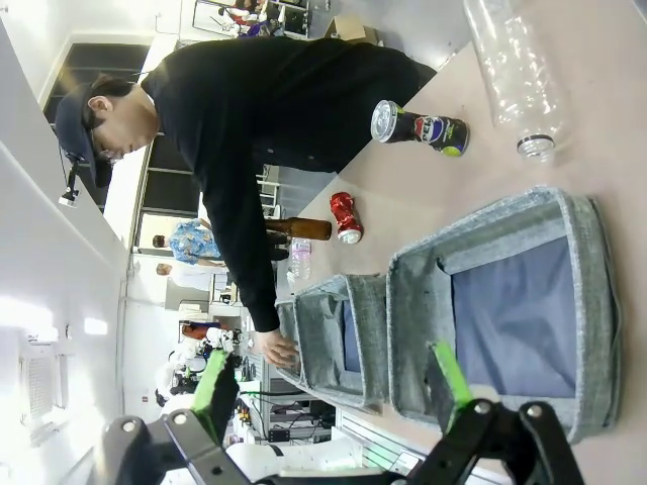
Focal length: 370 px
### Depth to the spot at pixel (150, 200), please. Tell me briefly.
It's 17.4 ft away.

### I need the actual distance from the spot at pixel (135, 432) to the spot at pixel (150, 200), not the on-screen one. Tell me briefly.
Just about 19.5 ft.

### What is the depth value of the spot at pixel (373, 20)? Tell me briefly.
About 8.2 ft from the camera.

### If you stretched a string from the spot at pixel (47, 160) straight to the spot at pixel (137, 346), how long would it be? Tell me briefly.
11.9 ft or so.

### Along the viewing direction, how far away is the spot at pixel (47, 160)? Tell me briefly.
It's about 7.5 ft away.

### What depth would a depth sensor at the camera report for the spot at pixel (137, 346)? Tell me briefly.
16.6 ft.

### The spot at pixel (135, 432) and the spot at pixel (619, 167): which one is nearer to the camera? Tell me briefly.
Looks like the spot at pixel (135, 432).

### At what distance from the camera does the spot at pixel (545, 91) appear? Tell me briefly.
1.1 ft, roughly.

